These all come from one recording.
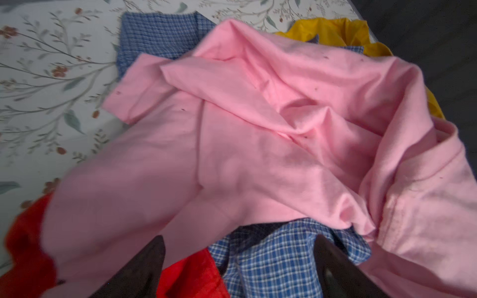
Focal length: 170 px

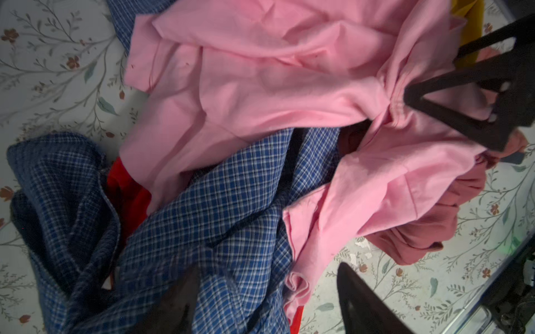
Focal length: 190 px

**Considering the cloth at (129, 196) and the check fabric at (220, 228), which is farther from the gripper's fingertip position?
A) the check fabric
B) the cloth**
B

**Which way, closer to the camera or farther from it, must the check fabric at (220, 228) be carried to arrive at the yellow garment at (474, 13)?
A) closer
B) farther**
B

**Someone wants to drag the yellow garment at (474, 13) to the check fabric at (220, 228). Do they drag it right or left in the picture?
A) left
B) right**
A

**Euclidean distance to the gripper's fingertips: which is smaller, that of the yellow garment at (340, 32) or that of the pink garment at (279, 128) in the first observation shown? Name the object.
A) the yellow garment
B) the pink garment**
B

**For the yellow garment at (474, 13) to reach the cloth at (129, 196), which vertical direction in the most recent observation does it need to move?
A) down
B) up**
A

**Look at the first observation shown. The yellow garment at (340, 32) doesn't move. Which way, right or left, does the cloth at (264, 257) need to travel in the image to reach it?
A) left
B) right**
B

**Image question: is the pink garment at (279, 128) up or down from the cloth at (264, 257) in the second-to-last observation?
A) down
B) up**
B

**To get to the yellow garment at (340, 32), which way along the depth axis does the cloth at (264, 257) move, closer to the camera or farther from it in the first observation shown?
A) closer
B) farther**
B

